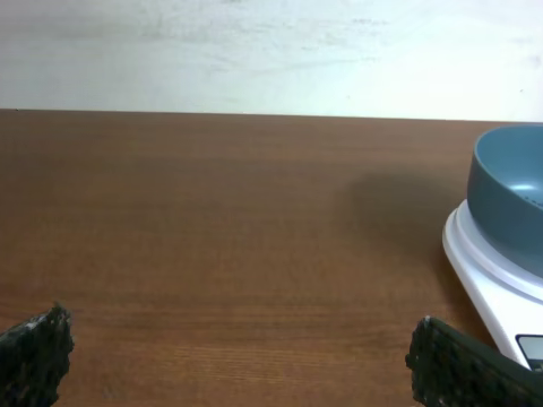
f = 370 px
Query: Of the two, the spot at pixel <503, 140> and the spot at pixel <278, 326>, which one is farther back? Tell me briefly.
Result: The spot at pixel <503, 140> is further.
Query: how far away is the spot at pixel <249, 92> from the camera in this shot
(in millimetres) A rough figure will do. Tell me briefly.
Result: Maybe 592 mm.
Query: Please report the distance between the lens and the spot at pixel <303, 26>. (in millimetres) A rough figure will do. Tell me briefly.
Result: Maybe 536 mm.
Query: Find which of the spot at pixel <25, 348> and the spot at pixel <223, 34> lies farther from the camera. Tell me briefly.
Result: The spot at pixel <223, 34> is the farther one.
